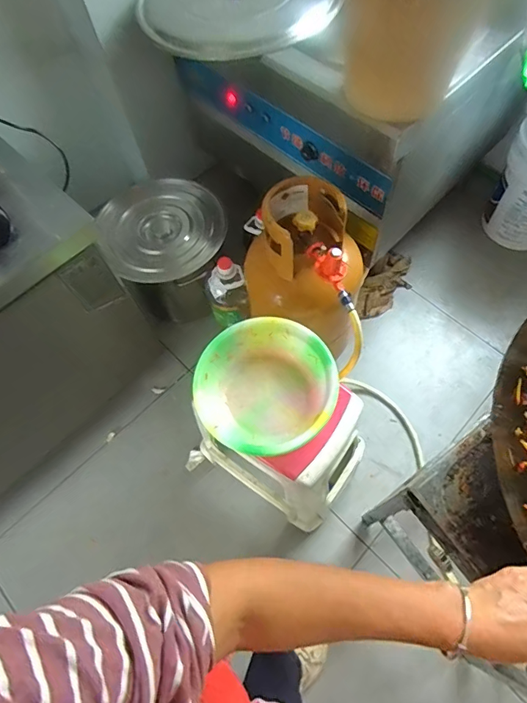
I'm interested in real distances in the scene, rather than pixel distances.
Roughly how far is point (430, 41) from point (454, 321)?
993 millimetres

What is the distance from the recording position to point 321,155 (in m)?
1.215

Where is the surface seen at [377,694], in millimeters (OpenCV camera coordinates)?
(303, 906, 1207)

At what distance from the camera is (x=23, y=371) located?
1.016 meters

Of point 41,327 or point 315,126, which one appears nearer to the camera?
point 41,327

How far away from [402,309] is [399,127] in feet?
2.697

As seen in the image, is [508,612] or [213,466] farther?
[213,466]

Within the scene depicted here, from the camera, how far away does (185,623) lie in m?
0.308

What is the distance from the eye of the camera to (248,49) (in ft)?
3.574

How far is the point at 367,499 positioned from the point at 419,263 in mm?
930

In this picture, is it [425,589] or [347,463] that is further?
[347,463]

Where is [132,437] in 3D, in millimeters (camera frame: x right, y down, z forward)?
(-439, 285, 1530)

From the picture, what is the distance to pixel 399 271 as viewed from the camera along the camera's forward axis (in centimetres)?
169.0

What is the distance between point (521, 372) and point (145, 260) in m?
1.095

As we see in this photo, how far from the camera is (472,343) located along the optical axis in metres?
1.537

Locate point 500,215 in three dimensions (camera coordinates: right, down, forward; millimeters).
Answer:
(923, -532, 1650)

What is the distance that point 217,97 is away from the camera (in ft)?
4.507

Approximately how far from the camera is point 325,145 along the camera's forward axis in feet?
3.867

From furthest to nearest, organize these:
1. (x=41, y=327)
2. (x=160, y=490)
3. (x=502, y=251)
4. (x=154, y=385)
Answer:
(x=502, y=251) → (x=154, y=385) → (x=160, y=490) → (x=41, y=327)

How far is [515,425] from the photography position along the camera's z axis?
0.661 m

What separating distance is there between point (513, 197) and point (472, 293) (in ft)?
1.218

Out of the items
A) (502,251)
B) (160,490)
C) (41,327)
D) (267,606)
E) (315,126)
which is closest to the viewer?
(267,606)

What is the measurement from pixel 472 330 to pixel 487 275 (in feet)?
0.874
